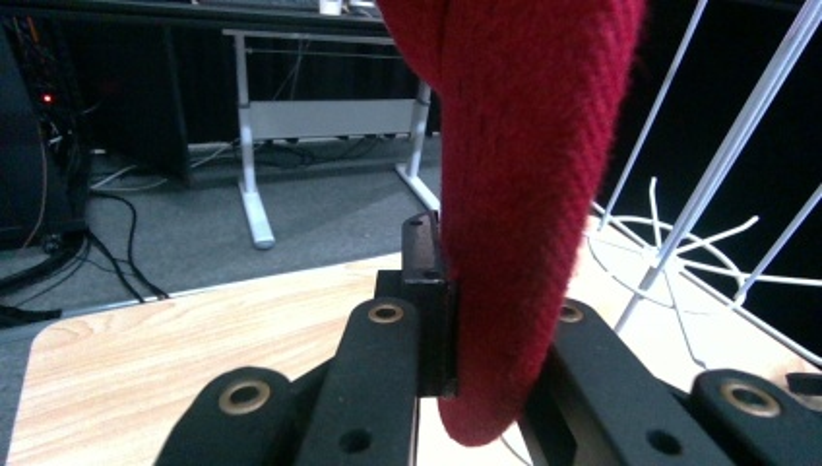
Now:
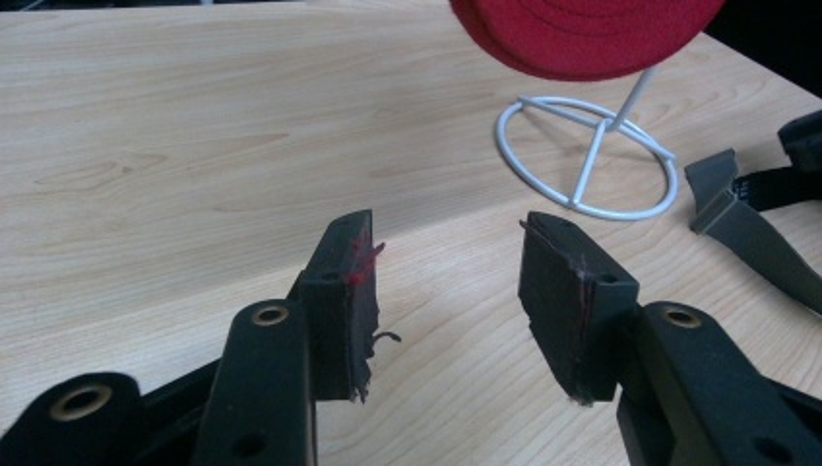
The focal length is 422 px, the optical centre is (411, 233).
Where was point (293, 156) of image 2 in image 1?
hidden
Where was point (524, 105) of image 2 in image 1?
hidden
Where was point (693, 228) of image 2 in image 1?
out of view
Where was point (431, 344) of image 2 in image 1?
out of view
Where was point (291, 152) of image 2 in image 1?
hidden
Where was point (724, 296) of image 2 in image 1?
out of view
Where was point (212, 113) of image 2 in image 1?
hidden
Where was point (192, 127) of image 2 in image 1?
hidden
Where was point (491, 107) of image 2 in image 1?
hidden
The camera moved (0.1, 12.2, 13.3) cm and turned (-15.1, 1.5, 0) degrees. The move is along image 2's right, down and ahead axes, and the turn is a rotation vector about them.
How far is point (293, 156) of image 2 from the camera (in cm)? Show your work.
Match in image 1: hidden, so can't triangulate
Estimated depth ~ 26.2 cm
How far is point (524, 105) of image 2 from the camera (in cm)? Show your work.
Match in image 1: hidden, so can't triangulate
Estimated depth ~ 34.3 cm
